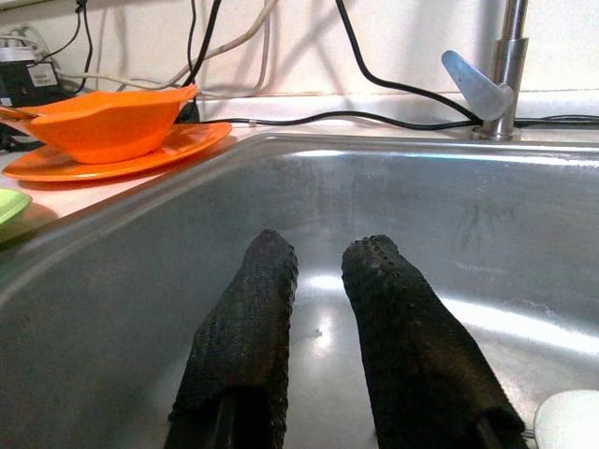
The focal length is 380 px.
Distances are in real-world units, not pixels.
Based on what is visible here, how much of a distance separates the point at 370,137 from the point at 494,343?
0.778ft

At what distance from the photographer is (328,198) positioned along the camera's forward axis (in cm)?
39.8

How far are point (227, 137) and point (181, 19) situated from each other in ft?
0.71

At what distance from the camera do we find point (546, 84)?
0.38 meters

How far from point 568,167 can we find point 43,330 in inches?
15.55

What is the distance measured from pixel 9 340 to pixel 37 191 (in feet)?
0.62

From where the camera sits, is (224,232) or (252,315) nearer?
(252,315)

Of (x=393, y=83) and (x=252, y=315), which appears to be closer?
(x=252, y=315)

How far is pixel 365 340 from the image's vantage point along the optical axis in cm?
8.8

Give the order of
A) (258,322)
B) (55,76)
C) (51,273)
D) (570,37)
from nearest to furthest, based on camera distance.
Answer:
(258,322) < (51,273) < (570,37) < (55,76)

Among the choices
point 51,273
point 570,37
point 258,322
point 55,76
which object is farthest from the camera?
point 55,76

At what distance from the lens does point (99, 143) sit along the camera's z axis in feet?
1.18

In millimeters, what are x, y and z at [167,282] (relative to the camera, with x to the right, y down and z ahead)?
(-108, 51, 304)

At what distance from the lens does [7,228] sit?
245mm

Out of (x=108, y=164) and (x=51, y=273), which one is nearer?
(x=51, y=273)

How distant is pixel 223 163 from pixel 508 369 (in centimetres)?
32.7

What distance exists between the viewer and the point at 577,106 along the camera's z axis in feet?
1.19

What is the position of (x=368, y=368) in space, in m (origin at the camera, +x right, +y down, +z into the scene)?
(0.016, 0.034, 0.085)

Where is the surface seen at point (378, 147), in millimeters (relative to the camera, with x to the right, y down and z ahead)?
(80, -73, 375)

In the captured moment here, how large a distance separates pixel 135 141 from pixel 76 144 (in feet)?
0.17

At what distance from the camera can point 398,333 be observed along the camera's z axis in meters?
0.07

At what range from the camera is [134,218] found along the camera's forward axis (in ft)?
0.92

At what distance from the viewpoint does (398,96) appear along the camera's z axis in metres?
0.44
